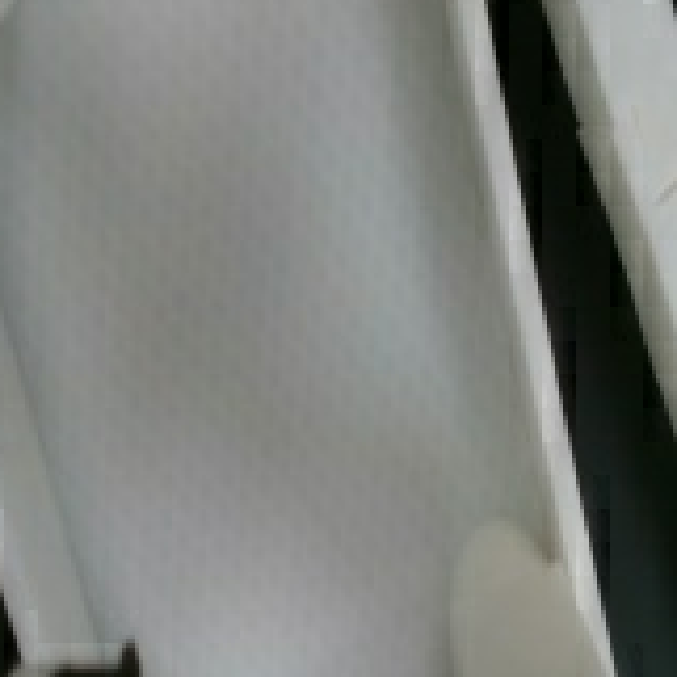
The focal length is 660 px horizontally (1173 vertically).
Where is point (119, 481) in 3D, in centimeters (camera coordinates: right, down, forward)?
(-7.0, 2.6, 21.8)

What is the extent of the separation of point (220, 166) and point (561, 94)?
0.10m

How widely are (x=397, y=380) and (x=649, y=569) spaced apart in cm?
9.1

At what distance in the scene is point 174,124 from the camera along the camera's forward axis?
0.20 meters

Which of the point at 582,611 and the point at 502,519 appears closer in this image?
the point at 582,611

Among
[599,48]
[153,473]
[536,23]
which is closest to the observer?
[599,48]

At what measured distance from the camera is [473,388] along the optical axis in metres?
0.21

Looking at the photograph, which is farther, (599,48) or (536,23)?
(536,23)

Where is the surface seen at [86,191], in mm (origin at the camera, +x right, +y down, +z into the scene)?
(-76, -25, 208)

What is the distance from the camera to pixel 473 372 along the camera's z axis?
0.678 ft

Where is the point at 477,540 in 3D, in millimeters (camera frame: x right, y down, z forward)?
(45, 37, 212)

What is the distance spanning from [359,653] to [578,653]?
7.4 cm

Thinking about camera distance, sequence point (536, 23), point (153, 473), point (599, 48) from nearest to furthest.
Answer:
point (599, 48), point (536, 23), point (153, 473)

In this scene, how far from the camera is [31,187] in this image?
8.22 inches

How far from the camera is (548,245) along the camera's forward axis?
202mm

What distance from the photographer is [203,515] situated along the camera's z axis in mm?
217

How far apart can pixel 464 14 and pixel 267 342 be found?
8.1cm

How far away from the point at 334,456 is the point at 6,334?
104 millimetres

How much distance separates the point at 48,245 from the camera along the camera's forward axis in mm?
211

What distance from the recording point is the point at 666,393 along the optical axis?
20.0 cm

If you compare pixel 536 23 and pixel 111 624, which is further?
pixel 111 624

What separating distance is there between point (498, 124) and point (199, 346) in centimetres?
9.9

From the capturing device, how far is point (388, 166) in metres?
0.20
